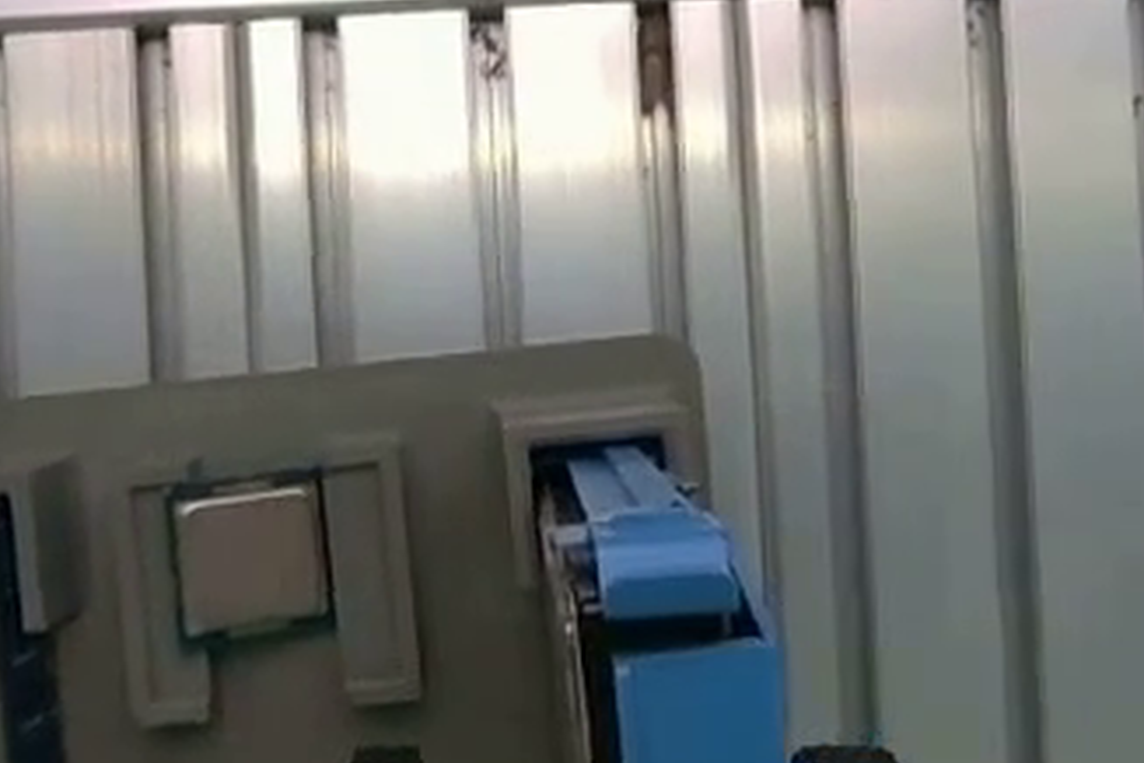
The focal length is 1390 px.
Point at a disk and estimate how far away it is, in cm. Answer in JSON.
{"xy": [680, 694], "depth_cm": 17.1}
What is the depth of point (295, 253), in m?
0.331
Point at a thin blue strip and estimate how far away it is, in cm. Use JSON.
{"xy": [36, 712], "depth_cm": 30.6}
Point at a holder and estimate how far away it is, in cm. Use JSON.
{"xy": [47, 544], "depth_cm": 30.2}
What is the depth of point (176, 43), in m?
0.331
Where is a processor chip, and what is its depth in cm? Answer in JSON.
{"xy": [253, 554], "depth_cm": 31.1}
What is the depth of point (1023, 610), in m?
0.335
